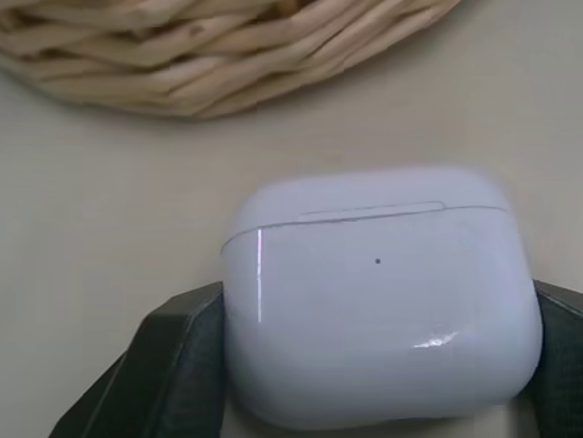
distance camera the surface at <169, 94>
(in mm) No need to be exact. Just the number. 130
Which one is more in the foreground, the surface at <129, 361> or the surface at <322, 110>? surface at <129, 361>
Say which is more distant from the camera: the surface at <68, 64> or the surface at <371, 393>. surface at <68, 64>
camera to the surface at <219, 113> distance pls
(in mm) No need to be exact. Just the number. 141
How much distance separates the camera from the surface at <377, 33>, in mm? No need to be exact. Just the number. 130
